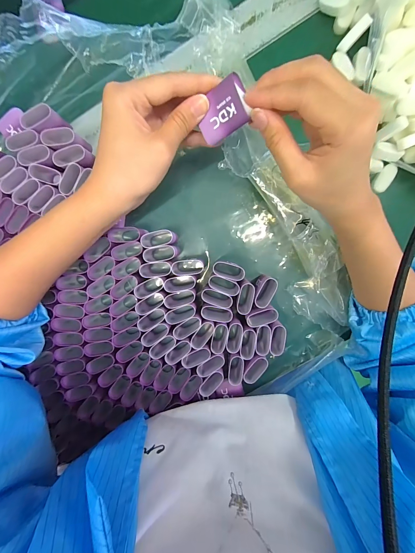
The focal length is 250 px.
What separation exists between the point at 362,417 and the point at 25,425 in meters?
0.296

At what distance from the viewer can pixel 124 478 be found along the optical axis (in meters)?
0.180

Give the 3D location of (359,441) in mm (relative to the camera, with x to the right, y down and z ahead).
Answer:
(124, 135, 204)

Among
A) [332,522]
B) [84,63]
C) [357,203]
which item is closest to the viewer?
[332,522]

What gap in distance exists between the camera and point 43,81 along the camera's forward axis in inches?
11.22

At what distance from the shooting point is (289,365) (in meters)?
0.311

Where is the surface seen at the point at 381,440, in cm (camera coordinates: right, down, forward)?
(9.0, 8.6, 13.0)

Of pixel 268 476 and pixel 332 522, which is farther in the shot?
pixel 268 476

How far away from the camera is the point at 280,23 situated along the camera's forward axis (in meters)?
0.274

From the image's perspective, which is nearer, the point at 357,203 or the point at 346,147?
the point at 346,147

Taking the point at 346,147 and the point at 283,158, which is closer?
the point at 346,147

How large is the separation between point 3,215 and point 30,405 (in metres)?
0.197

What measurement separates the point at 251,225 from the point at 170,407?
234mm

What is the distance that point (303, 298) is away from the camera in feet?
0.990

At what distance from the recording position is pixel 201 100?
19.5 cm

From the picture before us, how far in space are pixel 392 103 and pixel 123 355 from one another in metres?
0.401

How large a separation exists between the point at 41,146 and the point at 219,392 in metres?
0.340

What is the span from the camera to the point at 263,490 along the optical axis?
0.647 ft

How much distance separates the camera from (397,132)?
10.53 inches

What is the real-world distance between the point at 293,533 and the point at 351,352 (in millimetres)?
186

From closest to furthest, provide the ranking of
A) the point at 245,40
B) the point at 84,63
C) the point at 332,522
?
1. the point at 332,522
2. the point at 84,63
3. the point at 245,40

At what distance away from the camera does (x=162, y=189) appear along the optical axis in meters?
0.296

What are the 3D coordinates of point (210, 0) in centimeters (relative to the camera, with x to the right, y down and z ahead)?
(0.3, -25.6, 23.2)
